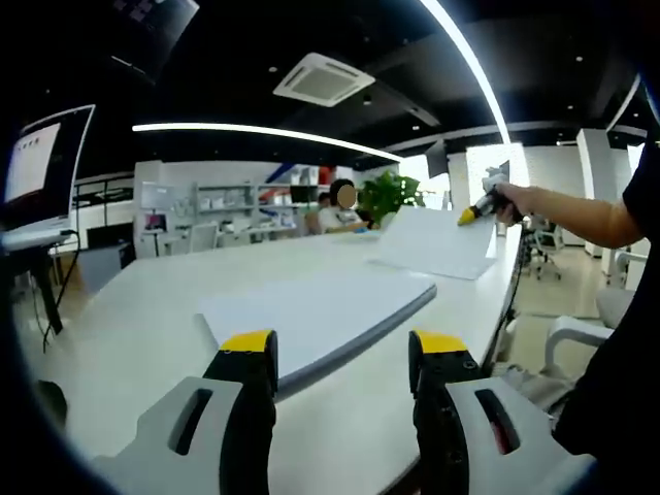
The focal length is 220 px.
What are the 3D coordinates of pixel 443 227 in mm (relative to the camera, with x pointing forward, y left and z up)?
(468, -240, 33)

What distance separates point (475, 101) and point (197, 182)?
6.22 meters

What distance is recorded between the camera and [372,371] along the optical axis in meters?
0.16

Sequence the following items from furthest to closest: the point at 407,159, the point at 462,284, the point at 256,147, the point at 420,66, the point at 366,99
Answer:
the point at 407,159
the point at 256,147
the point at 366,99
the point at 420,66
the point at 462,284

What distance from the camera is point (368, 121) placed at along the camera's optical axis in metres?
4.11

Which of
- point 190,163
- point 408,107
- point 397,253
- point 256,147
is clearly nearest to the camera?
point 397,253

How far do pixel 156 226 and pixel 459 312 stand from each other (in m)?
3.22

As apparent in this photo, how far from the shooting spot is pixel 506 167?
2276 mm

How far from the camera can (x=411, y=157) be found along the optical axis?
5630mm

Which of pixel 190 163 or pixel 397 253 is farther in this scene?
pixel 190 163

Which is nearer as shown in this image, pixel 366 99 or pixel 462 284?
pixel 462 284

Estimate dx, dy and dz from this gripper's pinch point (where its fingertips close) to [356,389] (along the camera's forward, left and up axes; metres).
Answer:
(0.014, -0.014, -0.061)

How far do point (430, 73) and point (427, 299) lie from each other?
3.46 m

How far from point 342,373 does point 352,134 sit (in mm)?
5338

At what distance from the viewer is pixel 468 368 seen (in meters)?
0.07

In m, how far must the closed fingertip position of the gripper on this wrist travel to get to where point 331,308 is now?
0.14

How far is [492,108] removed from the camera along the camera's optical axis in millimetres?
2528

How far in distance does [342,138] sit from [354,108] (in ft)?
4.81

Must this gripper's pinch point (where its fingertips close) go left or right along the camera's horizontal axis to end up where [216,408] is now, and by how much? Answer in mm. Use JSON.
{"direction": "left", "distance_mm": 36}

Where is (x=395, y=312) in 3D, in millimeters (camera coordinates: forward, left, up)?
(232, -62, -81)

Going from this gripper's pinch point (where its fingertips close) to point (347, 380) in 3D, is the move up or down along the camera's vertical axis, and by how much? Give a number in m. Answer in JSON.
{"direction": "down", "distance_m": 0.061}

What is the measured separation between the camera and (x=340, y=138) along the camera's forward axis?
16.311 ft

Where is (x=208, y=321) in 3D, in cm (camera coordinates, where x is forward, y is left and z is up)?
(21.3, 15.7, -9.5)

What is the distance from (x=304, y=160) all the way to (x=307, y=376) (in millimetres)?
6373

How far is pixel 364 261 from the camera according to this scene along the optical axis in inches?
23.45

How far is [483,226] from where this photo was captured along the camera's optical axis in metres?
0.41

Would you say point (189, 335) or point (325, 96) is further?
point (325, 96)
